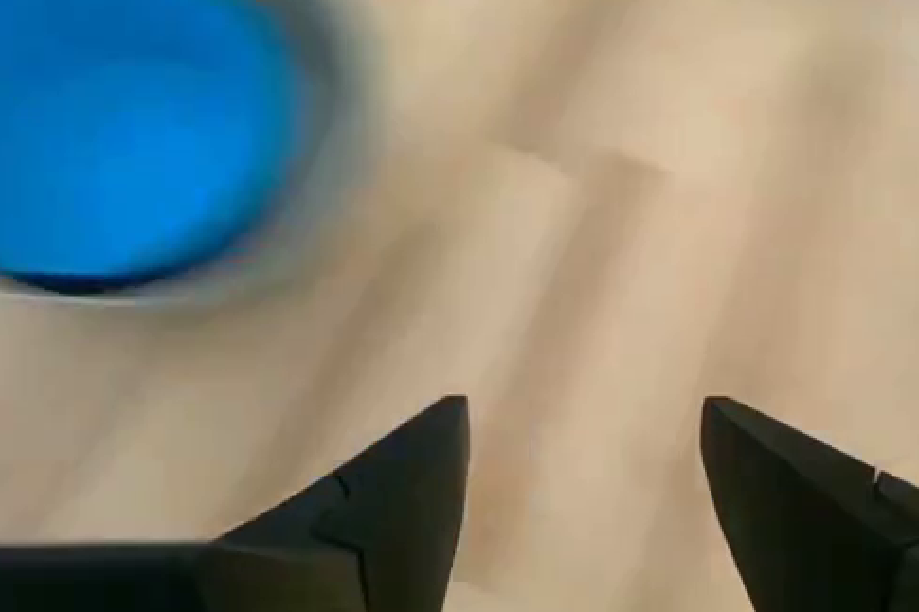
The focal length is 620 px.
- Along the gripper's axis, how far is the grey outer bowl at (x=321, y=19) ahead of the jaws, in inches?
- about 9.0 in
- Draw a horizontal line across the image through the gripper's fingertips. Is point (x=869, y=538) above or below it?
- below
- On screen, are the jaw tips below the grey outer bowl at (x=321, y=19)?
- yes
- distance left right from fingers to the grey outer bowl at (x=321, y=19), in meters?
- left by 0.113 m
